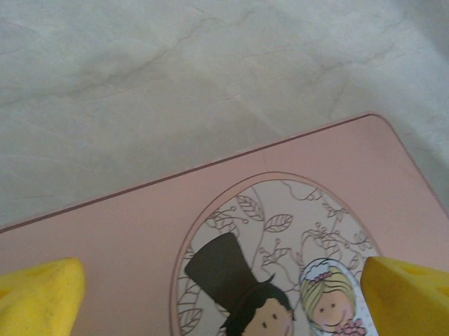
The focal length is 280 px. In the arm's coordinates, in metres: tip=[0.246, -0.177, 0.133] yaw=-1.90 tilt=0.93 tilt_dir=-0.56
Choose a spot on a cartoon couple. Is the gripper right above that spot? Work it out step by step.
Cartoon couple: pixel (257, 306)
Going straight down, the gripper lands at: (201, 278)
Offset right in the image: about 0.026 m
Offset up in the image: about -0.011 m
Image right, in the arm's axes = (cos(yaw), sin(yaw)) = (cos(-1.90), sin(-1.90)) = (-0.323, -0.946)
Image up, in the arm's axes = (-sin(yaw), cos(yaw)) = (0.946, -0.323)
Move = offset right * image right + offset up * image up = 0.026 * (-0.323, -0.946) + (-0.011) * (0.946, -0.323) = (-0.019, -0.021) m
Goal = tip + move = (0.246, -0.177) + (-0.019, -0.021) = (0.227, -0.198) m
Distance to move = sqrt((-0.019)^2 + (-0.021)^2) = 0.028 m
Lined up (within 0.02 m)? 0.028 >= 0.02, so no
